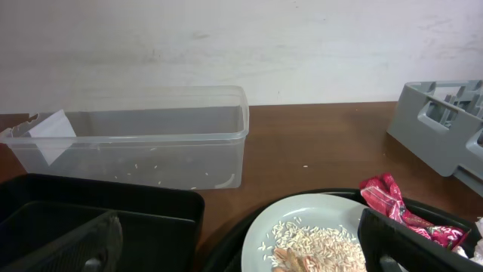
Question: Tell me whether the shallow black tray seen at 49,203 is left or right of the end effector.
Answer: In this image, the shallow black tray seen at 49,203 sits on the gripper's left.

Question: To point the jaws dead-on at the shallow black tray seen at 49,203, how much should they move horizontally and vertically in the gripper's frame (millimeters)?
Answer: To line the gripper up with the shallow black tray seen at 49,203 in its own frame, it should move 266mm left and 160mm down.

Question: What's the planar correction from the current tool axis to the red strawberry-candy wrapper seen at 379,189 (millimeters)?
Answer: The sideways and vertical offset from the gripper's axis to the red strawberry-candy wrapper seen at 379,189 is 175mm right and 122mm down.

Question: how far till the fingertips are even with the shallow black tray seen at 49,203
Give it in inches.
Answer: The approach-axis offset between the TCP and the shallow black tray seen at 49,203 is 7.5in.

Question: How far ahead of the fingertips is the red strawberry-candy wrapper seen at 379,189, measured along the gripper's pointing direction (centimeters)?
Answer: Along where the gripper points, the separation between its tips and the red strawberry-candy wrapper seen at 379,189 is 17.5cm.

